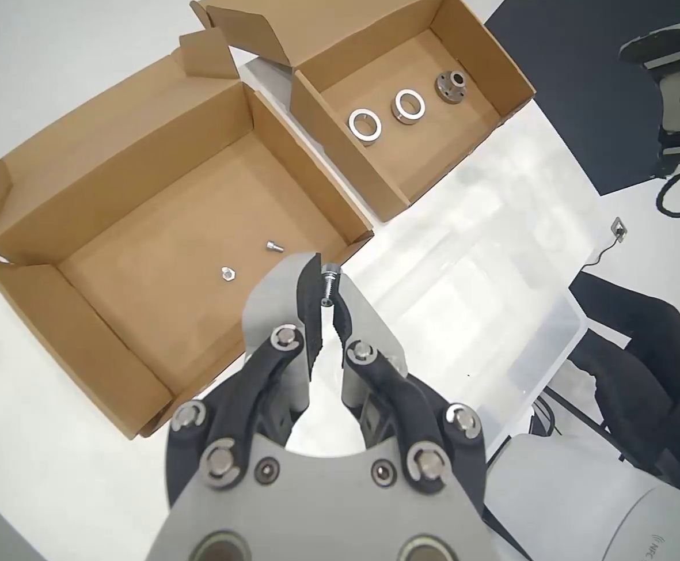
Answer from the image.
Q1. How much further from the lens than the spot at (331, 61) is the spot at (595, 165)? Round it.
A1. Roughly 23 inches

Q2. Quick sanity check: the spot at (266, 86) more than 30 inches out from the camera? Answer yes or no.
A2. No

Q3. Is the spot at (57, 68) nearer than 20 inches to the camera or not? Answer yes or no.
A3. No

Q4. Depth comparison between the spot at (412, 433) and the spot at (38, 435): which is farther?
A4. The spot at (38, 435)

